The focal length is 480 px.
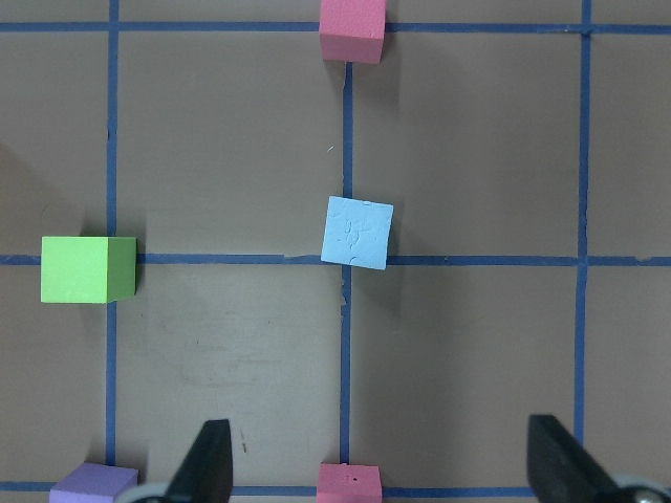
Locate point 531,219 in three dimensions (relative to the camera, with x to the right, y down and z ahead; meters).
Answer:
(0.194, -0.032, 0.493)

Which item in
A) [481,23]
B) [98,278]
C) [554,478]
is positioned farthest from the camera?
[481,23]

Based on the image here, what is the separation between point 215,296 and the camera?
1.624 ft

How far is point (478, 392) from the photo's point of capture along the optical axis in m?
0.50

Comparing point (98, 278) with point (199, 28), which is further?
point (199, 28)

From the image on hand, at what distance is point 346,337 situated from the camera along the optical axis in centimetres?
49.6

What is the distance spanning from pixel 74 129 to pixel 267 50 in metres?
0.21

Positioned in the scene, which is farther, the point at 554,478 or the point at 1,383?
the point at 1,383

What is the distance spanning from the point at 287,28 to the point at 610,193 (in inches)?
14.45

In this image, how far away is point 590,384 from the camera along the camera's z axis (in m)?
0.50

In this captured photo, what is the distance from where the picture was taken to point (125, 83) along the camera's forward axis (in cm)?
48.9

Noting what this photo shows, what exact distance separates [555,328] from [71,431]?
1.664 ft

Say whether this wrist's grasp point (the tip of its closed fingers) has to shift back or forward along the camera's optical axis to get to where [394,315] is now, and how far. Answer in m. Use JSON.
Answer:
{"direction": "forward", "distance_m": 0.335}

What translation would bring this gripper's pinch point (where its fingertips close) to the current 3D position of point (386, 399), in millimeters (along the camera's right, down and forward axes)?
(36, 95, 337)

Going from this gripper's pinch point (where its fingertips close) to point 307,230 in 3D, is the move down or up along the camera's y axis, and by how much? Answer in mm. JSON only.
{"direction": "up", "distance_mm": 79}

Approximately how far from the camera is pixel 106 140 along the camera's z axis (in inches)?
19.31

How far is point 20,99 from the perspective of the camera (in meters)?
0.49

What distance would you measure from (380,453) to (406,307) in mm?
153

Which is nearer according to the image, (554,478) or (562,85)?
(554,478)

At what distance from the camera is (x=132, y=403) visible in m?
0.50

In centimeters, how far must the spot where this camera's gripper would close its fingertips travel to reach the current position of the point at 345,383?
34.5

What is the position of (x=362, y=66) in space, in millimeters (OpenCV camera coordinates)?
(22, -186, 490)

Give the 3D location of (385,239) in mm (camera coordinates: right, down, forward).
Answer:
(41, -10, 444)

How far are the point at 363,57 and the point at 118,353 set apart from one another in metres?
0.39

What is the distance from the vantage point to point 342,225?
44.7cm

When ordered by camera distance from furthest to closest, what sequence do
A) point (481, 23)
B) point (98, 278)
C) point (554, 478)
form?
point (481, 23)
point (98, 278)
point (554, 478)

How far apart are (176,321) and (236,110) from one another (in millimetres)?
223
